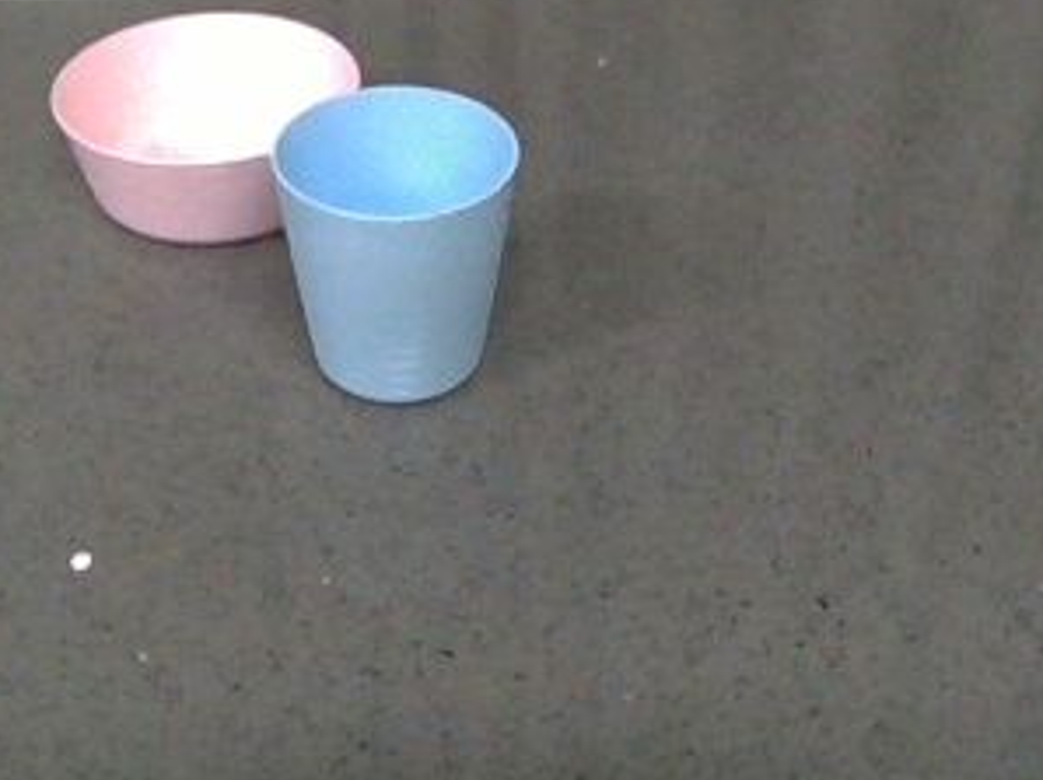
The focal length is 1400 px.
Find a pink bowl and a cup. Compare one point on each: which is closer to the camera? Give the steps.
Pink bowl: pixel (173, 110), depth ≈ 58.3 cm
Cup: pixel (397, 176), depth ≈ 46.9 cm
Comparison: 46.9 < 58.3
Answer: cup
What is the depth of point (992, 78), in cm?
62.7
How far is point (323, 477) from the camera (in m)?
0.420
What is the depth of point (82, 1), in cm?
70.0
